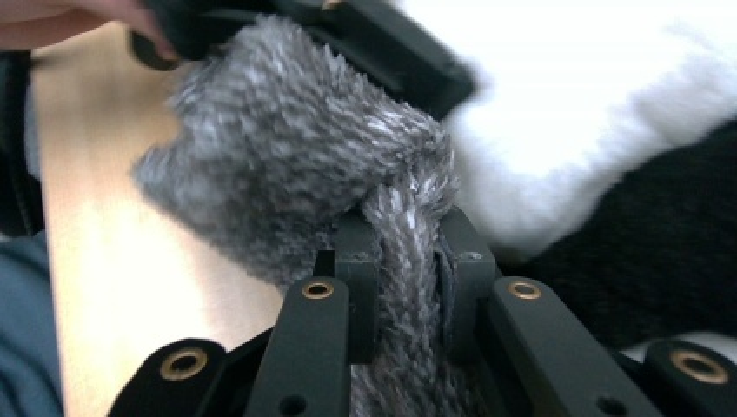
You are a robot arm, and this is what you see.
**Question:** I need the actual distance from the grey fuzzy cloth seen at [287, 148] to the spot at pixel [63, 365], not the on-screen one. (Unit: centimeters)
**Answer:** 15.9

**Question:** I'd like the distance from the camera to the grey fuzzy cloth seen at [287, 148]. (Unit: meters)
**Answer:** 0.087

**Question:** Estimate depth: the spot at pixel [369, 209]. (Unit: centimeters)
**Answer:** 8.8

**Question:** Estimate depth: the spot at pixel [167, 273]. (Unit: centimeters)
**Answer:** 17.3

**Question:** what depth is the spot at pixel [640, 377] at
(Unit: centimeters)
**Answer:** 5.9

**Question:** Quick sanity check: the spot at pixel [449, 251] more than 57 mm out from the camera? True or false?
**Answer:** True

